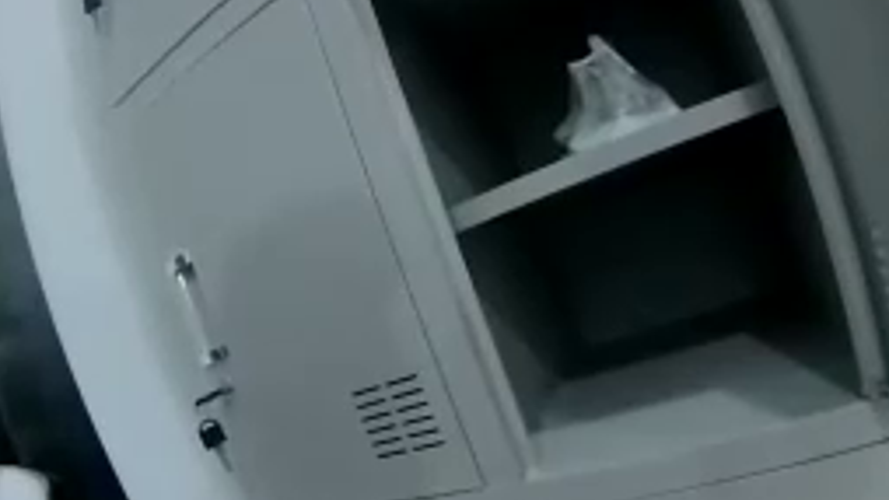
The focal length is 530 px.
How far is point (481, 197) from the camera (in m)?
0.40
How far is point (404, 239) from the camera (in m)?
0.37
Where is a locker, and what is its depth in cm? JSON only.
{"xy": [460, 15], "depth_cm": 55.5}
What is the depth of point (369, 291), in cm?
39.0
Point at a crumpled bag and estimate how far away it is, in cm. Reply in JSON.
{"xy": [610, 85], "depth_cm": 38.4}
